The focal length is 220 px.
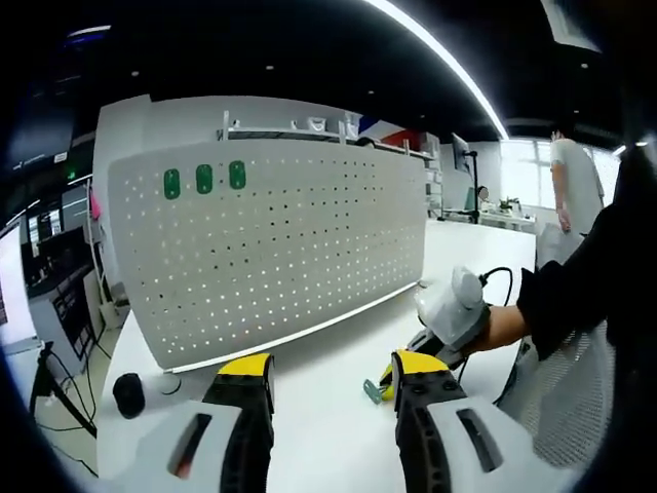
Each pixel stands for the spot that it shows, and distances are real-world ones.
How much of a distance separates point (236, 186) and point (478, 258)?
0.954 meters

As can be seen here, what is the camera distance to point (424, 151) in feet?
14.641

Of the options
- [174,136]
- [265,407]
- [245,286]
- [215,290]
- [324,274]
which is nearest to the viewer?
[265,407]

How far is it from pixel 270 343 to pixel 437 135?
19.096 feet

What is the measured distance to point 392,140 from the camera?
404.5cm

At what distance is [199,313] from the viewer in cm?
29.9

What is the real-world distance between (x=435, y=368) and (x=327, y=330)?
0.381 meters

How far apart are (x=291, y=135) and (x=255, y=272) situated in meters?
2.542

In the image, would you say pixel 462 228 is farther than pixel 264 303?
Yes

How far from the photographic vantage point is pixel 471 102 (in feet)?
8.760

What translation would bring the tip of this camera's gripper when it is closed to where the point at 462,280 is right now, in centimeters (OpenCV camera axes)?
(12.7, -2.4, 5.3)

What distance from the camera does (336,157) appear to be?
1.264 feet

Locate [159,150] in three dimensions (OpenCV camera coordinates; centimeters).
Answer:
(-24.8, -14.8, 21.6)

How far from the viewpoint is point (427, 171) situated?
415.8 centimetres

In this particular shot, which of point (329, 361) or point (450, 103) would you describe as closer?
point (329, 361)

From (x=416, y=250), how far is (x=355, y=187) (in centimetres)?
28.5

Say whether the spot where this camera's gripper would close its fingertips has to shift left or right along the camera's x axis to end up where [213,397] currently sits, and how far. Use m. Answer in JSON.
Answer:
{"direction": "left", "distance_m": 0.043}

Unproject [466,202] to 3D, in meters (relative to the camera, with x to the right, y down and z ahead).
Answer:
(1.380, -0.502, 1.851)

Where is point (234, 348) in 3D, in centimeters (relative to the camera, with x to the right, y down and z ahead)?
(-17.5, 17.6, 34.4)

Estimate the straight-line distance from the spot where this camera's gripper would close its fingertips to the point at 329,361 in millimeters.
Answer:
261

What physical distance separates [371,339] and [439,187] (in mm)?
4898

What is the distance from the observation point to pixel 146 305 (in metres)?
0.244

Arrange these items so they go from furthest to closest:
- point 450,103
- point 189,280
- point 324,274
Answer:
point 450,103
point 324,274
point 189,280

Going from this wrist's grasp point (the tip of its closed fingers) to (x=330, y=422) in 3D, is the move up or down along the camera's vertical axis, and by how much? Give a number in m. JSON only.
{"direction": "down", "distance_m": 0.173}

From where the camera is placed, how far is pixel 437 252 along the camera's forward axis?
0.930m

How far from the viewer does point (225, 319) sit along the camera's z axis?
12.86 inches

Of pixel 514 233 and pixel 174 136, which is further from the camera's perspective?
pixel 174 136
